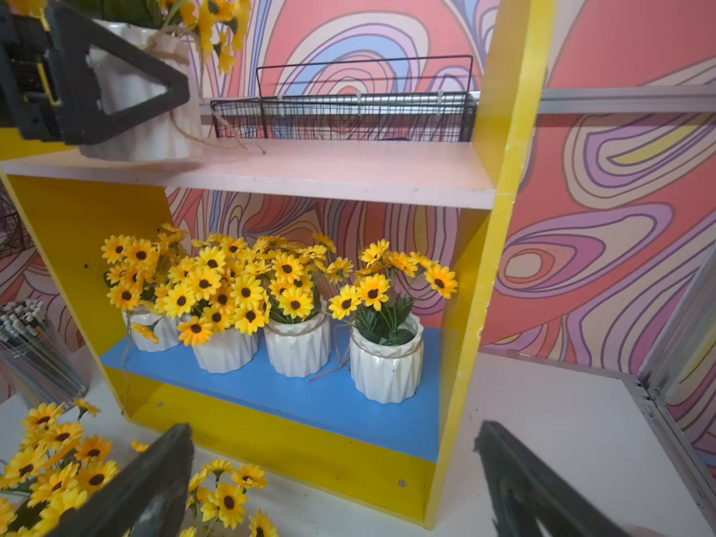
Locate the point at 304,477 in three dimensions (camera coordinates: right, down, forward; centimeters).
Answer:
(-7.8, 28.1, 42.9)

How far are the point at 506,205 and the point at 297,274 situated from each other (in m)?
0.230

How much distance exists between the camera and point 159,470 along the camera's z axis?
0.236 ft

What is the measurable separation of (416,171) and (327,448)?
0.412m

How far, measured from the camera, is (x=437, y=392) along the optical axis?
15.68 inches

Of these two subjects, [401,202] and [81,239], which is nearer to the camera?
[401,202]

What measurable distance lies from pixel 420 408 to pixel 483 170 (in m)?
0.268

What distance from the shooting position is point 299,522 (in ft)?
1.288

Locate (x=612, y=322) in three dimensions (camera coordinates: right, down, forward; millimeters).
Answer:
(486, 97, 607)

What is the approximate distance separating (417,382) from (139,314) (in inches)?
15.48

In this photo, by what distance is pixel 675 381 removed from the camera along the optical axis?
0.574m

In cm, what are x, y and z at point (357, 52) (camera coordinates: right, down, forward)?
(-0.2, -35.3, 52.7)

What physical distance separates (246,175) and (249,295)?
5.76 inches

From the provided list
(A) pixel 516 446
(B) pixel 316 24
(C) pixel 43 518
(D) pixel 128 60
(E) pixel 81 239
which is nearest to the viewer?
(A) pixel 516 446

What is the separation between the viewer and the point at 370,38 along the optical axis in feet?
1.687

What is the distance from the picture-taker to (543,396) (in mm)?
589

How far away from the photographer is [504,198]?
0.646 feet

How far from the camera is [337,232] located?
2.263 ft

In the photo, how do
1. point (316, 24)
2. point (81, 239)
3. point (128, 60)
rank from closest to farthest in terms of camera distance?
point (128, 60) → point (81, 239) → point (316, 24)

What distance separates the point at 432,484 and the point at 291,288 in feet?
0.871

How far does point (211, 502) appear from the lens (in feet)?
0.972

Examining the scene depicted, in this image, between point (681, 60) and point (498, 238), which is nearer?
point (498, 238)

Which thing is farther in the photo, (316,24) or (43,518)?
(316,24)
